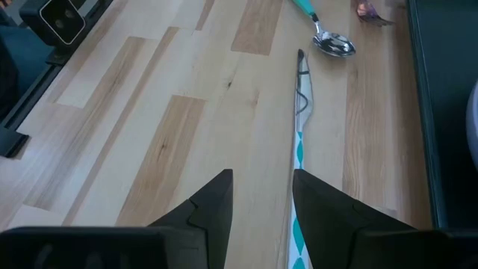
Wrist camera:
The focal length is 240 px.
Compute the depth of the knife @ x=300, y=112 in camera coordinates. [m] Just the number.
Answer: 0.236
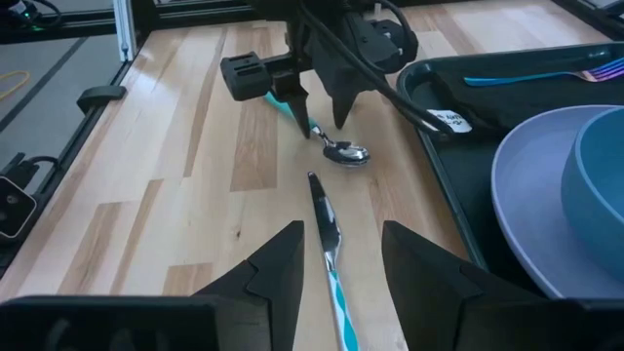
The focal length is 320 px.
Compute the depth of the knife @ x=327, y=243 in camera coordinates. [m] Just the number.
Answer: 0.262
